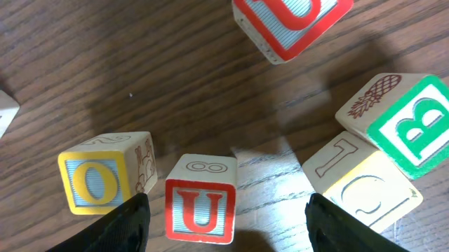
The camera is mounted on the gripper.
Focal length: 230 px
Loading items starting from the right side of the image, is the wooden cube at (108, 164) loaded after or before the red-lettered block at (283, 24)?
after
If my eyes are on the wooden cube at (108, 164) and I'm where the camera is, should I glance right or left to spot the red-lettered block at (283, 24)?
right
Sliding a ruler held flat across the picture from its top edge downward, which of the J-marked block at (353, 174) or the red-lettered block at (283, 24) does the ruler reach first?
the red-lettered block
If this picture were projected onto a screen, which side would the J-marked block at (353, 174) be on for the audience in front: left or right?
right
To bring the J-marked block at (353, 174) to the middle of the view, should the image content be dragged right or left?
left
